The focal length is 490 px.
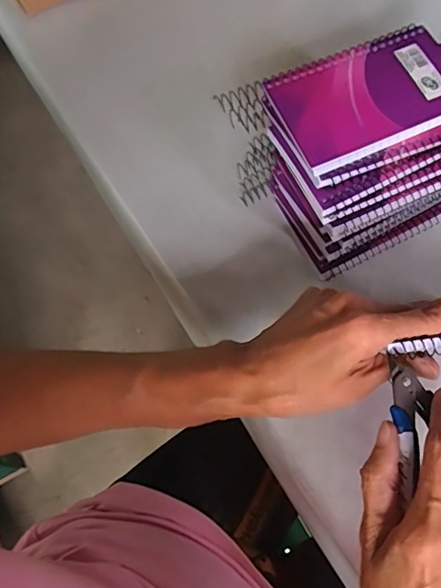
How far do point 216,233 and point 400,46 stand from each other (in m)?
0.198

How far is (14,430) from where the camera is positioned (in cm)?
31.8

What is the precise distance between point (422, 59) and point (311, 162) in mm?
118

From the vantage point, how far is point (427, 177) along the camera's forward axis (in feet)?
1.158

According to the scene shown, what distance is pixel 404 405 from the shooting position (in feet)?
0.782

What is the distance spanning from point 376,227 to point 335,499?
20.9 cm

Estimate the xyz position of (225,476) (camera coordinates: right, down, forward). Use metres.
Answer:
(0.007, 0.186, 0.485)

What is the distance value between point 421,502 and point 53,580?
189 mm

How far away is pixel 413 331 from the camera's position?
0.251 m

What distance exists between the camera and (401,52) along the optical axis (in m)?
0.361

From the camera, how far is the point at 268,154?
1.349 feet

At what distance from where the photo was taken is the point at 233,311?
15.68 inches

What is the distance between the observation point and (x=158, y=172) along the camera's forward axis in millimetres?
462

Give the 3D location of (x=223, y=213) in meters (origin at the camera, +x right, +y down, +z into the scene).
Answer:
(0.008, -0.063, 0.437)

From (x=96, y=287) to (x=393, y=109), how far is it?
1.395 meters

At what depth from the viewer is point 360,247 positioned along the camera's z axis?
39.1cm

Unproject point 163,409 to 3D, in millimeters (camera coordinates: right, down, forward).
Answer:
(-30, 69, 291)
